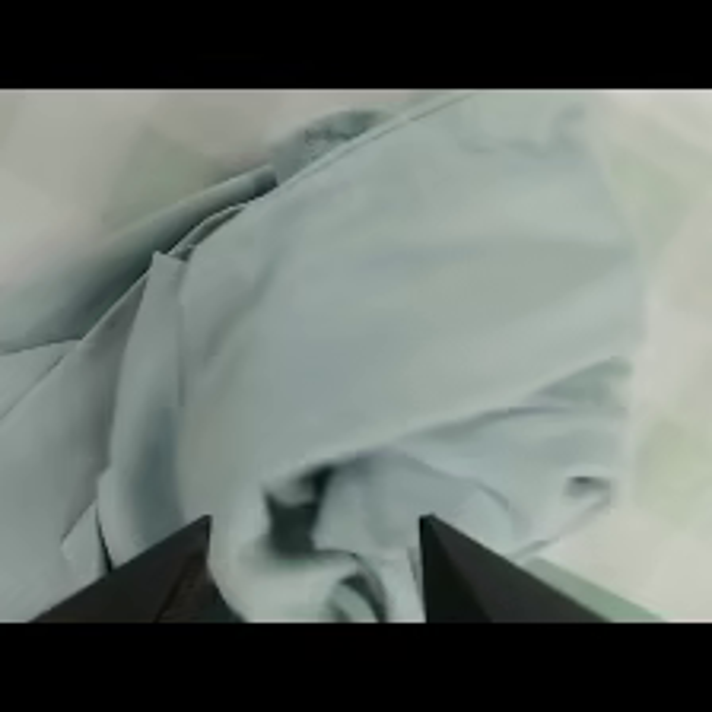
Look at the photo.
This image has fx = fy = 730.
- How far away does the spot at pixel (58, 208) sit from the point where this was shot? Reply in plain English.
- The range from the camera to the spot at pixel (58, 208) is 275 mm.
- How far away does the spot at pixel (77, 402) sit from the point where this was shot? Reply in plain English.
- The range from the camera to the spot at pixel (77, 402) is 293 mm.
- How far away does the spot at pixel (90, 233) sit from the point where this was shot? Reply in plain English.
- The range from the camera to the spot at pixel (90, 233) is 278 mm.
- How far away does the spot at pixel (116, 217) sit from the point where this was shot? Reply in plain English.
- The range from the camera to the spot at pixel (116, 217) is 277 mm.
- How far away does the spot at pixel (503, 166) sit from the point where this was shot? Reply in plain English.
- The range from the camera to the spot at pixel (503, 166) is 273 mm.
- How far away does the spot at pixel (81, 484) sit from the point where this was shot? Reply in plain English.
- The range from the camera to the spot at pixel (81, 484) is 302 mm.
